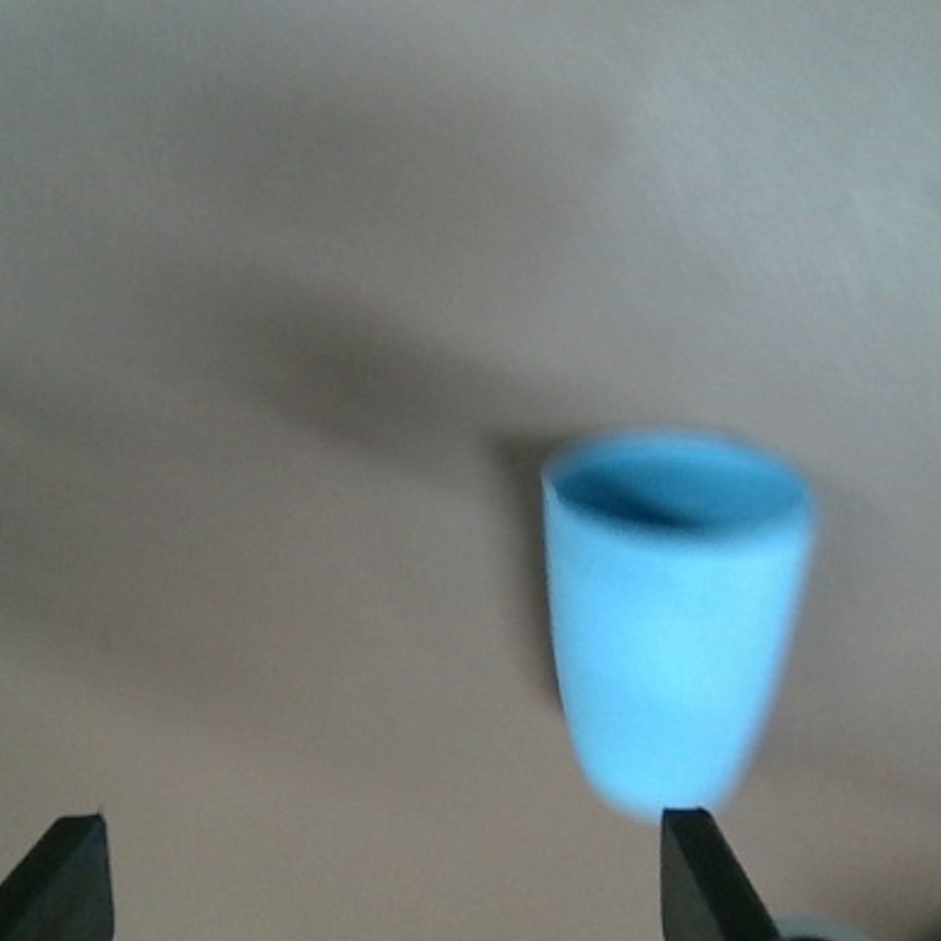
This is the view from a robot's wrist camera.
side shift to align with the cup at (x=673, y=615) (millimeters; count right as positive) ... 81
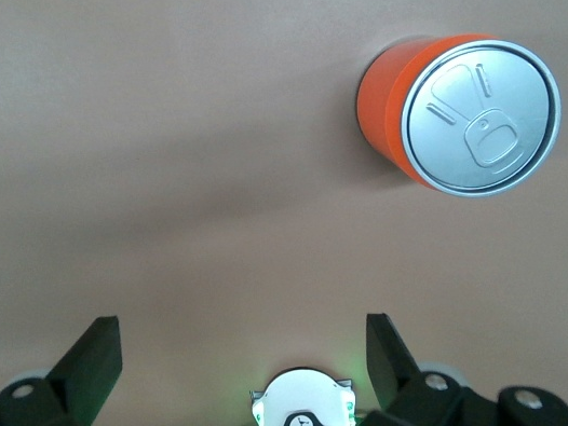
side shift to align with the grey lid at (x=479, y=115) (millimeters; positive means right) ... 227
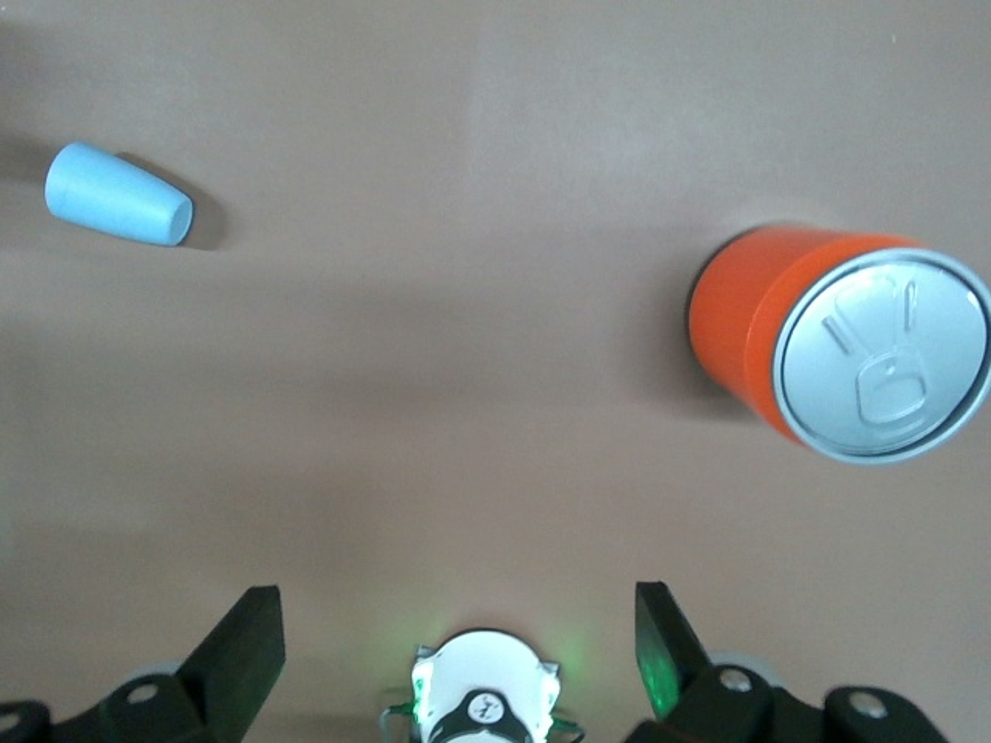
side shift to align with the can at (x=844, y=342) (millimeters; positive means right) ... 266
